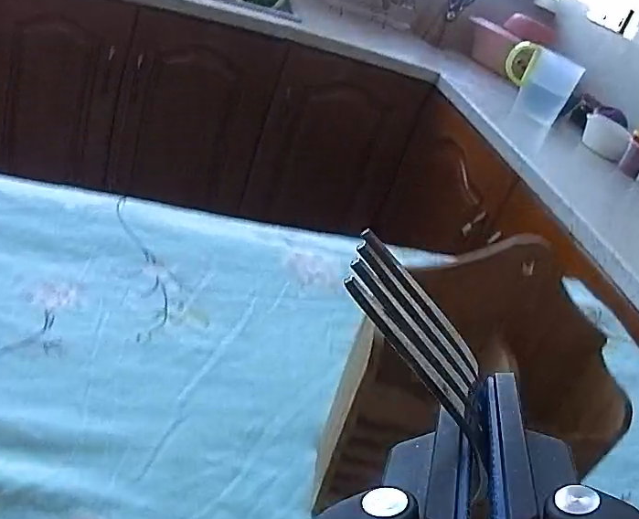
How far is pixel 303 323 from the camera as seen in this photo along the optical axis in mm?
507

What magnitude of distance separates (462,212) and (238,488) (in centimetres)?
91.6

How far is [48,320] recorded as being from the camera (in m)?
0.411

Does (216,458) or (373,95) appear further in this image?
(373,95)

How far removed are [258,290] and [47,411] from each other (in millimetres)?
235

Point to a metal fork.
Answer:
(411, 322)

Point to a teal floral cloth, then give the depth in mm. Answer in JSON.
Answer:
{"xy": [14, 399], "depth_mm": 344}

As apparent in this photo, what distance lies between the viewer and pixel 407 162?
4.924 ft

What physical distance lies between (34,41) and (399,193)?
3.435 ft

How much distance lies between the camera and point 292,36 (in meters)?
1.310

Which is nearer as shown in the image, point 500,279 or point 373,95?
point 500,279

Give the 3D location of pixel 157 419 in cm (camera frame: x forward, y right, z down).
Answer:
(37.5, -11.7, 10.8)

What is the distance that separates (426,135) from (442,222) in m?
0.291

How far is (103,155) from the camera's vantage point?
1409 mm

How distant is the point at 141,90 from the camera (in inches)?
52.11

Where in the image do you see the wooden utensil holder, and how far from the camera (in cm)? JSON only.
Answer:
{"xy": [526, 335], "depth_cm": 33.2}

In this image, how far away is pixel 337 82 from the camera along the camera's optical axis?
4.583 feet

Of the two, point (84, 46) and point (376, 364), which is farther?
point (84, 46)

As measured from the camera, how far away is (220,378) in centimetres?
42.5

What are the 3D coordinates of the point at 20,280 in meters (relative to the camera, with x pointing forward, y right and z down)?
(0.433, -0.256, 0.018)
